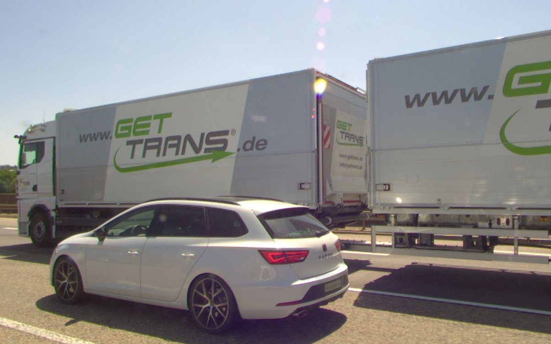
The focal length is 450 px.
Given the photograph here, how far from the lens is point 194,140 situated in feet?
32.4

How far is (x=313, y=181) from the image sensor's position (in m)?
8.10

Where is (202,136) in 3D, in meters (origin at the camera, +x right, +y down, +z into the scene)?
(-1.55, -0.72, 9.72)

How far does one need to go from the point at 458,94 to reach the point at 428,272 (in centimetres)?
321

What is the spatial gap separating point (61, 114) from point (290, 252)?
1033 cm

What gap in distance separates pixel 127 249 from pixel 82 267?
3.00 ft

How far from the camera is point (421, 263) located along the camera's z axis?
9.18 meters

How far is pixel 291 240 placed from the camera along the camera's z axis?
4.61m

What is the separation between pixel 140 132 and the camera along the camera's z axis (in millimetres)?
10856

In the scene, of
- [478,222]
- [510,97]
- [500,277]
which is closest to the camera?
[510,97]

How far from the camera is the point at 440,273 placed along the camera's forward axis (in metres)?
7.97

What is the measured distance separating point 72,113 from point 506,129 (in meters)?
10.7

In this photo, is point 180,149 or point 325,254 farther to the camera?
point 180,149

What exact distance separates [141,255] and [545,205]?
547 cm

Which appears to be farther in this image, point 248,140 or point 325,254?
point 248,140

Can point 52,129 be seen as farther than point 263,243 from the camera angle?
Yes

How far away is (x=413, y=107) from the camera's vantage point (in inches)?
281

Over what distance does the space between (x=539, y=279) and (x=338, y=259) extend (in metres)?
4.46

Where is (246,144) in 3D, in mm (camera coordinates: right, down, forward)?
(-571, -517, 9049)

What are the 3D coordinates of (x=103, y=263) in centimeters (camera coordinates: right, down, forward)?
(-219, 113, 579)

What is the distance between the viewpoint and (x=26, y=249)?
40.6 feet

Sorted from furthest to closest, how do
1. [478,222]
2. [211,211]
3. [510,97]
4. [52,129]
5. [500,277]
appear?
1. [52,129]
2. [500,277]
3. [478,222]
4. [510,97]
5. [211,211]

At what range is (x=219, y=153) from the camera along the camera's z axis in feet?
31.0
